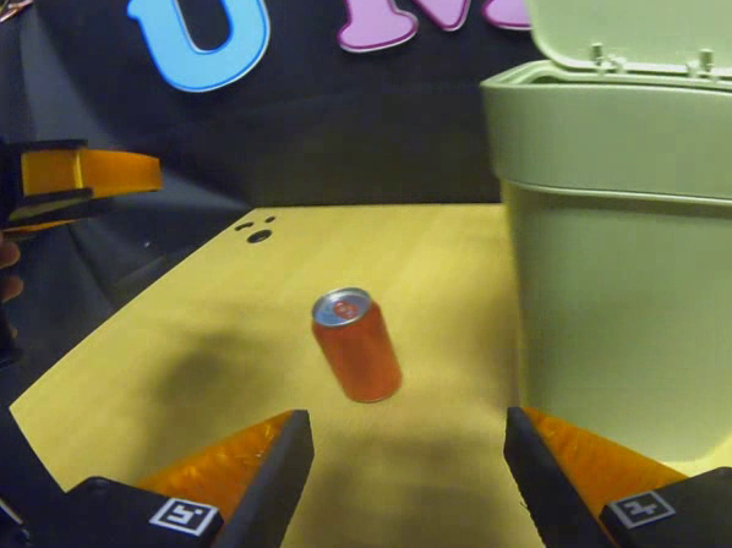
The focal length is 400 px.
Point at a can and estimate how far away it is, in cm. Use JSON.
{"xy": [349, 322], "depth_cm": 30.4}
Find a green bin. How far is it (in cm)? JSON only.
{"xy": [692, 171], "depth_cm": 10.5}
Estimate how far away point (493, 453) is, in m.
0.28
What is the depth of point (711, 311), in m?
0.13
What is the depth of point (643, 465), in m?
0.09
